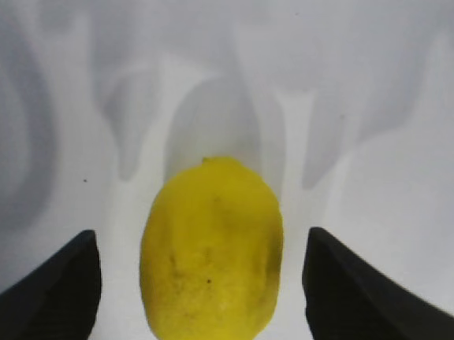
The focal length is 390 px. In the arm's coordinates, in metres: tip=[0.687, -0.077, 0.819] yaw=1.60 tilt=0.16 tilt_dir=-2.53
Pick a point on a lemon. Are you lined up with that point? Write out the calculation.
Lemon: at (211, 260)
Spot straight below the gripper: (199, 255)
Error right in the image ≈ 0.004 m
Error up in the image ≈ 0.005 m
Image right, in the arm's axes = (cos(yaw), sin(yaw)) = (cos(1.60), sin(1.60)) = (-0.029, 1.000)
Image up, in the arm's axes = (-sin(yaw), cos(yaw)) = (-1.000, -0.029)
Move = error right * image right + error up * image up = 0.004 * (-0.029, 1.000) + 0.005 * (-1.000, -0.029) = (-0.005, 0.004) m
New position = tip + move = (0.687, -0.077) + (-0.005, 0.004) = (0.682, -0.073) m
Length of the move = sqrt((-0.005)^2 + 0.004^2) = 0.006 m
Lined up (within 0.02 m)? 0.006 < 0.02, so yes
